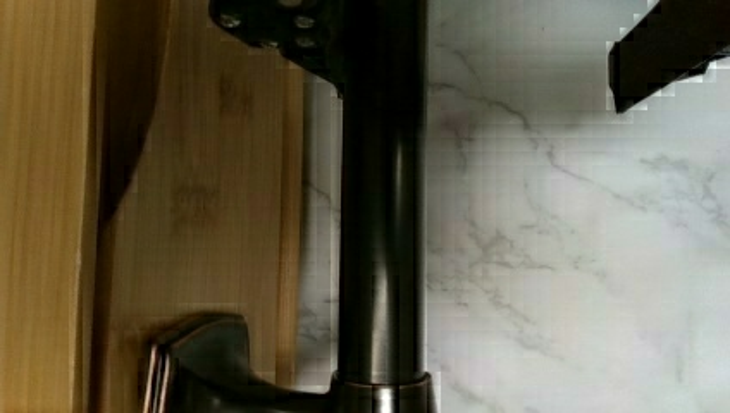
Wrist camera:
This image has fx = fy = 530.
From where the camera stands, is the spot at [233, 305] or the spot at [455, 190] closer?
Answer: The spot at [233, 305]
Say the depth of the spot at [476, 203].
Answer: 214 mm
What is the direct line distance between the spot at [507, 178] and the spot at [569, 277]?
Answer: 45 mm
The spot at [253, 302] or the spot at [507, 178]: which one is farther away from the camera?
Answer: The spot at [507, 178]
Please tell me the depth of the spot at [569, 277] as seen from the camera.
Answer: 206 mm
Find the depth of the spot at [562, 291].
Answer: 206 mm
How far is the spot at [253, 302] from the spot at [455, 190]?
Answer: 91 mm
